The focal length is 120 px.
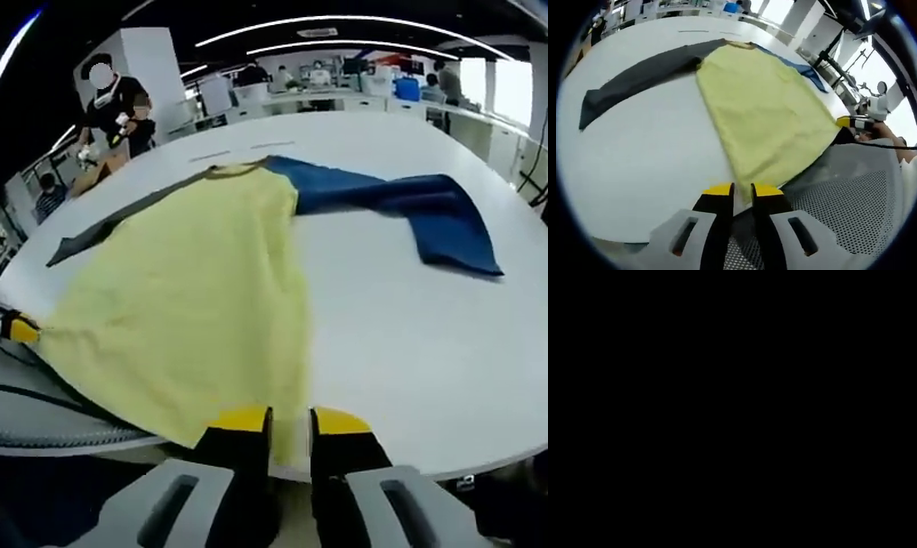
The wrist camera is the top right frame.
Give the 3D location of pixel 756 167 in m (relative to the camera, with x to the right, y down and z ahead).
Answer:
(0.025, 0.040, 0.145)

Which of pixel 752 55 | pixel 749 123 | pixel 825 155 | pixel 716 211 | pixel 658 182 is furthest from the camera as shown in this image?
pixel 752 55

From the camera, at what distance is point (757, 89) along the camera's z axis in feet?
0.73

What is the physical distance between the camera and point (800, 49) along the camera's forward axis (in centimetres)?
229.6

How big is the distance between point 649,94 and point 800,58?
2.603ft

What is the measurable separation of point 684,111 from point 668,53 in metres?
0.20

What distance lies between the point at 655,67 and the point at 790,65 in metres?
0.45

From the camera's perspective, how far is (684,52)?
22.6 cm

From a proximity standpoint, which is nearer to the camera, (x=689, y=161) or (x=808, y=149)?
(x=689, y=161)

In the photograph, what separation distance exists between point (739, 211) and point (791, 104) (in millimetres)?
227

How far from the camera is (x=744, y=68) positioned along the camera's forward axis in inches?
9.71

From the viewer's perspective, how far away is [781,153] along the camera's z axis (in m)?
0.17

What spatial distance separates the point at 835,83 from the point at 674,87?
81.09 inches

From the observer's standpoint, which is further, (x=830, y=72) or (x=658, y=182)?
(x=830, y=72)

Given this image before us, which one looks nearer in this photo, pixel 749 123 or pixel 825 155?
pixel 749 123

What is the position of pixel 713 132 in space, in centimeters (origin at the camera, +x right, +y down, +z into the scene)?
(-2.9, -0.3, 15.3)

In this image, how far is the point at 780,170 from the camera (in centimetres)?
15.2

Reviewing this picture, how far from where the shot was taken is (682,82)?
177 mm

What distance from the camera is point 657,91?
0.15m

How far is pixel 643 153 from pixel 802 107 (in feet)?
1.03

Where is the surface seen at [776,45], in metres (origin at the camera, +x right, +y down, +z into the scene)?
(0.231, -0.529, 0.533)

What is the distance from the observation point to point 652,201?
90 mm

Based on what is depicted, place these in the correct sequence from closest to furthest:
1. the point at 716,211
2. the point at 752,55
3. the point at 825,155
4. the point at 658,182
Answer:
the point at 716,211, the point at 658,182, the point at 825,155, the point at 752,55
